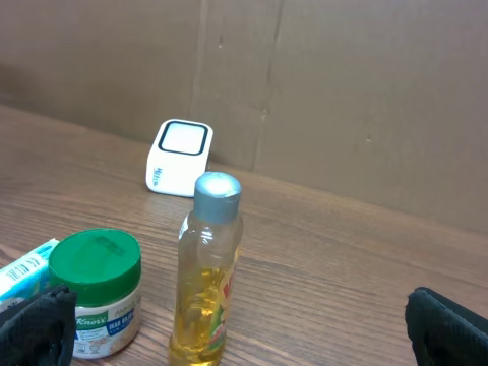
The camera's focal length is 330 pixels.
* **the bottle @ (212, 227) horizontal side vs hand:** Left
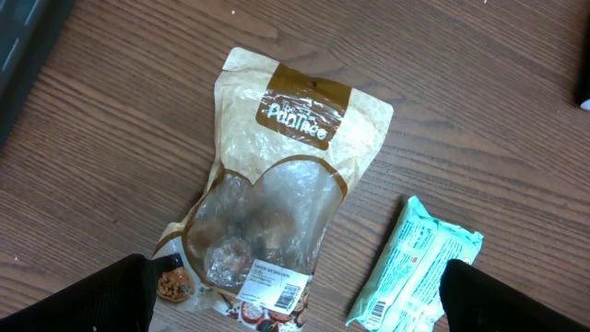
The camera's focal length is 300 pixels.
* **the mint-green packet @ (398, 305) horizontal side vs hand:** Right
